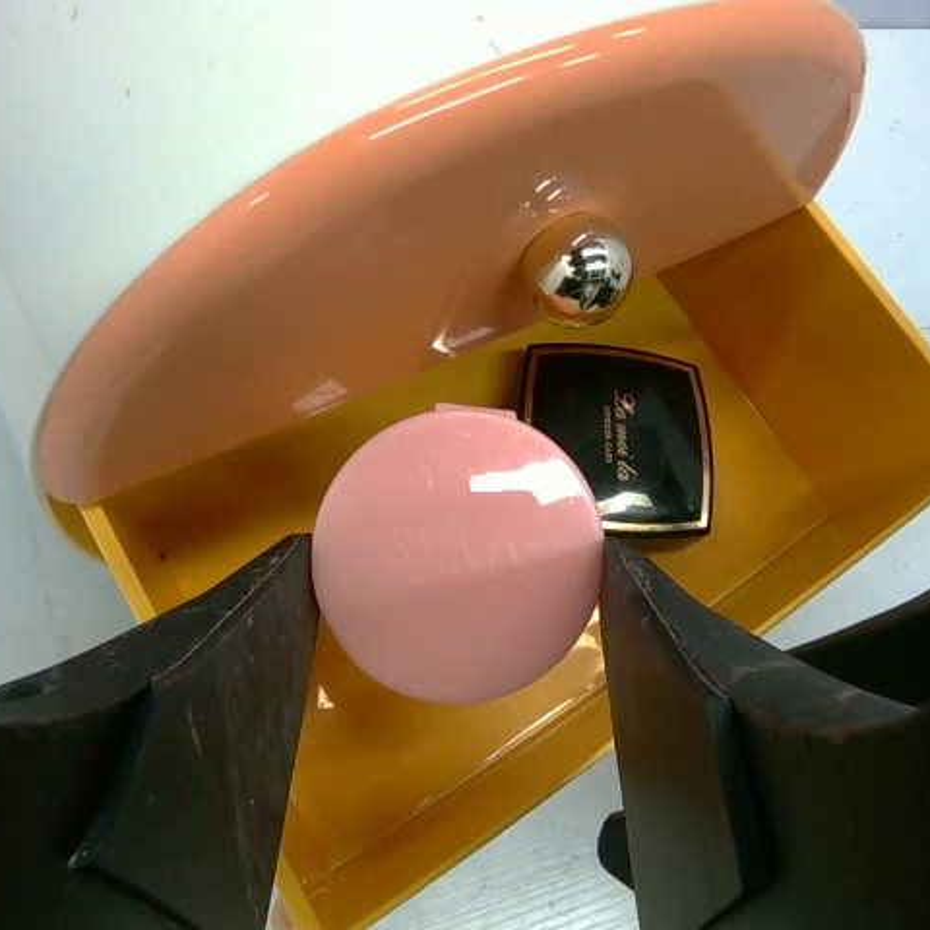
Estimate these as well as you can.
Question: State the distance between the gripper fingertips and the pink round compact.
Answer: 1.2 centimetres

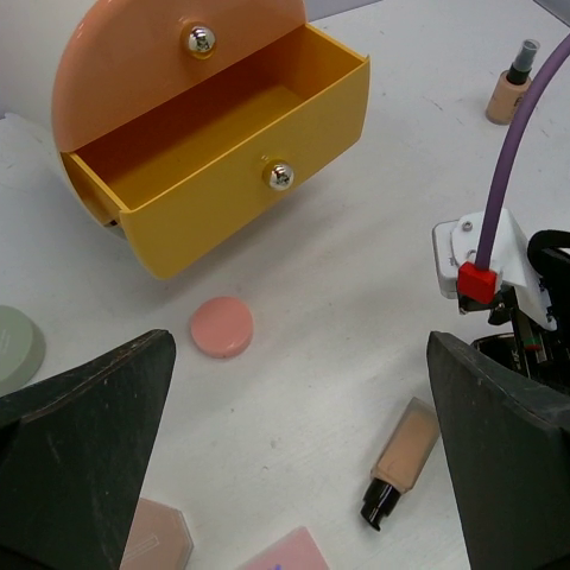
Question: State the distance between the gripper fingertips and the round pink compact.
Answer: 28.0 centimetres

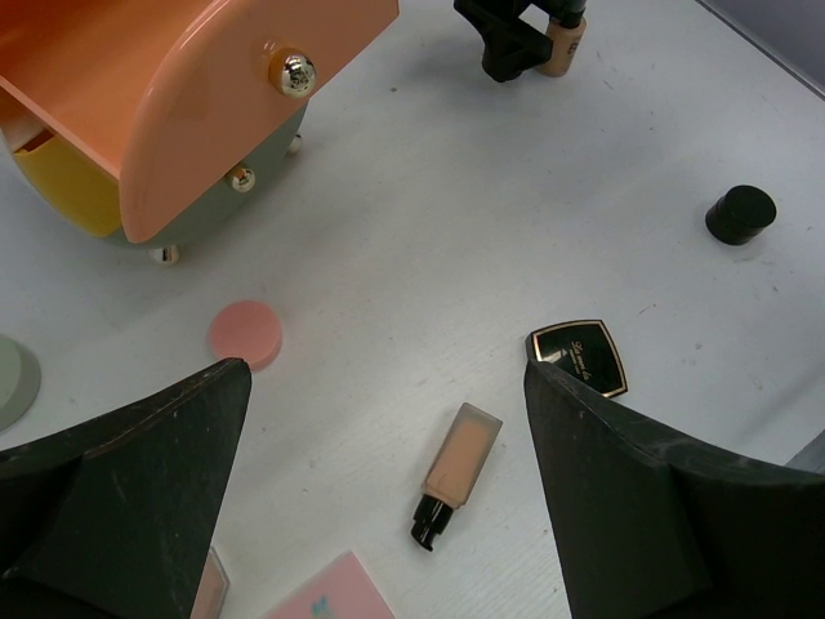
Question: State the distance between the gripper fingertips and the pink round compact.
Answer: 27.2 centimetres

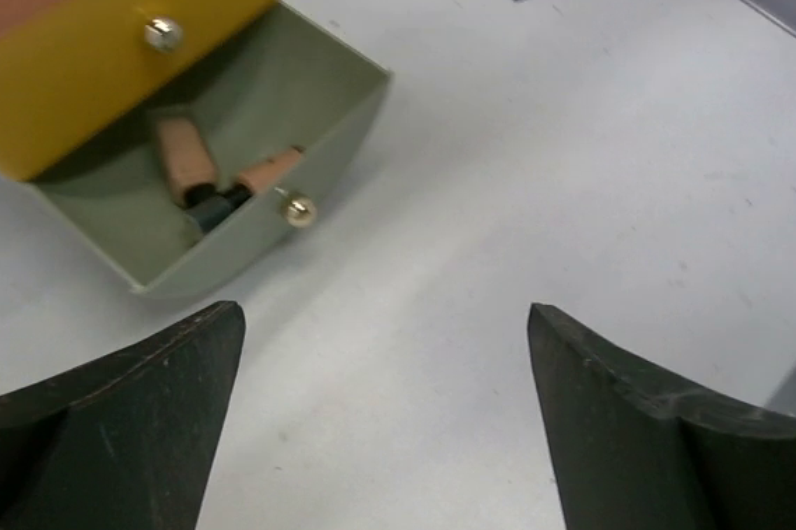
Question: State the distance between the gripper fingertips and the drawer at (x=51, y=81).
Answer: 24.5 centimetres

